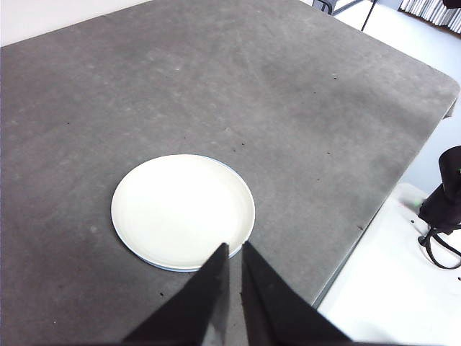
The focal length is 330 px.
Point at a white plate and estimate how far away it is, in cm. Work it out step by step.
Position in the image: (180, 205)
Opposite edges: (119, 236), (246, 185)
Apparent size = √((246 - 119)² + (236 - 185)²) = 137 px
True size ≈ 20.4 cm
Depth = focal length × true size / apparent size = 330 × 20.4 / 137 = 49.1 cm
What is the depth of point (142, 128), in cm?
59.9
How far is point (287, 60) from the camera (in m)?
0.817
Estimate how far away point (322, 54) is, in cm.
85.9
